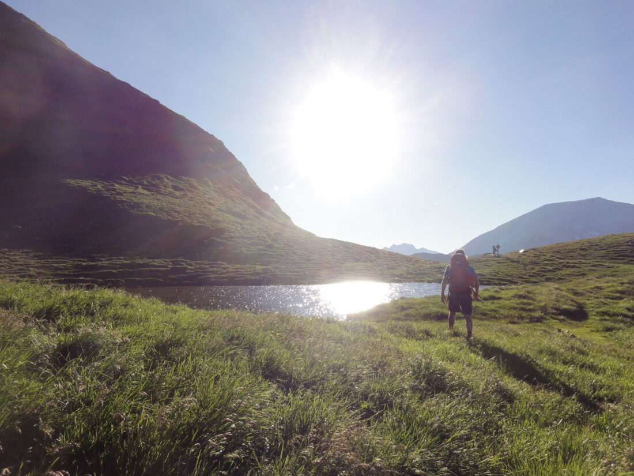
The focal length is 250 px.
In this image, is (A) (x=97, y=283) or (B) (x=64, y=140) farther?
(B) (x=64, y=140)

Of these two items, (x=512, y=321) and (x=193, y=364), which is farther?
(x=512, y=321)

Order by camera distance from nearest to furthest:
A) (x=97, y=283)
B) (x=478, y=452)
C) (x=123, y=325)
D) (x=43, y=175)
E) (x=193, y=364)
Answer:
(x=478, y=452), (x=193, y=364), (x=123, y=325), (x=97, y=283), (x=43, y=175)

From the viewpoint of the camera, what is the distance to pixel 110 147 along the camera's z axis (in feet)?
253

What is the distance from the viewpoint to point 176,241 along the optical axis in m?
47.5

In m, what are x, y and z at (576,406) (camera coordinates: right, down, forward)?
(4.38, 2.84, 4.29)

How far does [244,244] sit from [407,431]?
54.9m

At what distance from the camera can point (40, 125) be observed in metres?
68.2

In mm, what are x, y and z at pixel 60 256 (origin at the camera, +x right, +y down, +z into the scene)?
(-34170, 2454, 33812)

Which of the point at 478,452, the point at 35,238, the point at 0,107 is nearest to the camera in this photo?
the point at 478,452

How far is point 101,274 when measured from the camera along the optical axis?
29.8m

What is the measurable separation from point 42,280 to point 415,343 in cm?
3366

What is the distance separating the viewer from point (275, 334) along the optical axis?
608cm

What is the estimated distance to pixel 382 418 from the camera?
9.96 ft

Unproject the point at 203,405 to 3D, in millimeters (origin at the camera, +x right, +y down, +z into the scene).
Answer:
(-1047, 1551, 2350)

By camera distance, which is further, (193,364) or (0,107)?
(0,107)

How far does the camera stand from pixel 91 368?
8.60 feet

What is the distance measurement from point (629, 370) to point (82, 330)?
11.6 m

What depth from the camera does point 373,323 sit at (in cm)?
1188

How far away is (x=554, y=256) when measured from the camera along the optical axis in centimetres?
6606

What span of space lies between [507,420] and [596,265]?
74.1 meters

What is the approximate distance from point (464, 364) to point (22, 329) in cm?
762

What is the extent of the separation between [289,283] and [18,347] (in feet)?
119
